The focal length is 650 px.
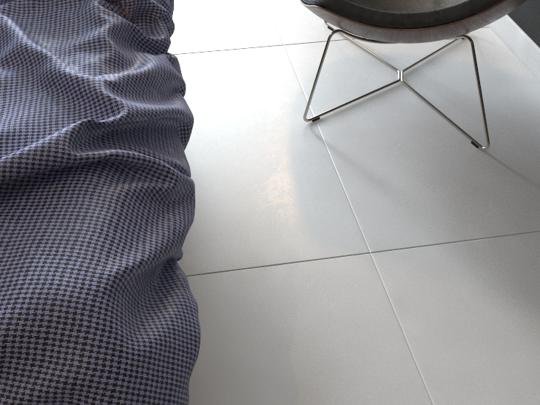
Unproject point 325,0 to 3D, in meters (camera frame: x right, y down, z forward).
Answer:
(0.16, -0.58, 1.86)

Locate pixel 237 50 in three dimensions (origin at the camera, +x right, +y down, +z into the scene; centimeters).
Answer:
(-12, -59, 249)

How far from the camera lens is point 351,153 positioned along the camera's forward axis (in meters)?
2.07

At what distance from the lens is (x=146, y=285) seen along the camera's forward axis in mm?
1182

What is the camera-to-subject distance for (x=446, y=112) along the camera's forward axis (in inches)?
88.3

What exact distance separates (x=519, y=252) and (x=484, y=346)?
0.34 metres

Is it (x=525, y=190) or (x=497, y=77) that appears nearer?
(x=525, y=190)

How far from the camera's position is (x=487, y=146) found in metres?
2.07

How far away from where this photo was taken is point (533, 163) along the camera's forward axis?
2065 mm

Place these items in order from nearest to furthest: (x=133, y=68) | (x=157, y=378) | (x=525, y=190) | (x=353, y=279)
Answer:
(x=157, y=378), (x=133, y=68), (x=353, y=279), (x=525, y=190)

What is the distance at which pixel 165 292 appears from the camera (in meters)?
1.21

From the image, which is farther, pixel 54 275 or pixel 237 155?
pixel 237 155

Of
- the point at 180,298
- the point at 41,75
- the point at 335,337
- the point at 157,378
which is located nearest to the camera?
the point at 157,378

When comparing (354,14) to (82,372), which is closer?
(82,372)

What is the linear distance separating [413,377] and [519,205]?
69 centimetres

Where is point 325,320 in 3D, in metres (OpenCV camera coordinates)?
(0.13, 0.29, 1.62)

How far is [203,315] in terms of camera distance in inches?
63.6

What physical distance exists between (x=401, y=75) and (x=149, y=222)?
1.45m

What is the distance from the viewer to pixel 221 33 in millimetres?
2576

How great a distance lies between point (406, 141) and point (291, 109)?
40 cm

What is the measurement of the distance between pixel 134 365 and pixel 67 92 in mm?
606

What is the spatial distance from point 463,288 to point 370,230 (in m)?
0.29

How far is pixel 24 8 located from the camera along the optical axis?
1.55 meters
